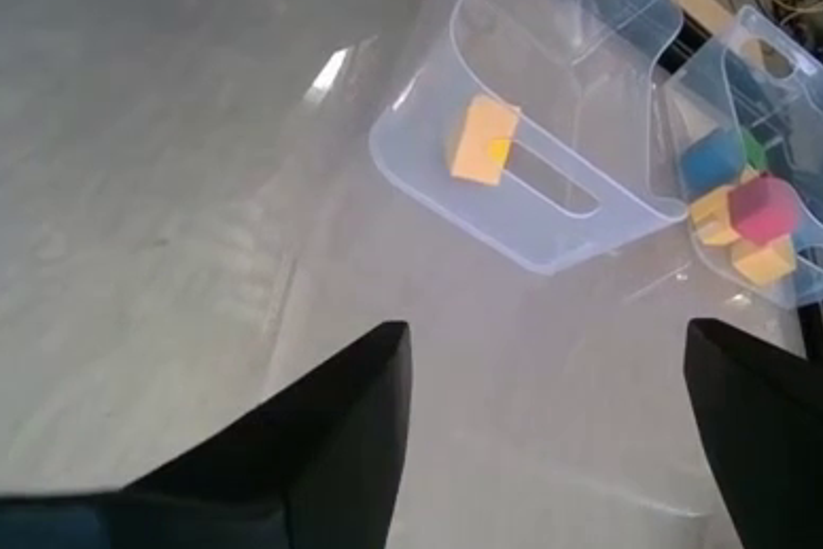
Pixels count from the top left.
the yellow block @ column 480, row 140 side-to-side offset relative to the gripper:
Left 1.0 cm.
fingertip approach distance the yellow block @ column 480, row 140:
19.5 cm.
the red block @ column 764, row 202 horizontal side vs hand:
Right.
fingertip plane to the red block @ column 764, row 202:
31.3 cm.
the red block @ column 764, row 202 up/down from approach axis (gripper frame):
Down 6.8 cm.
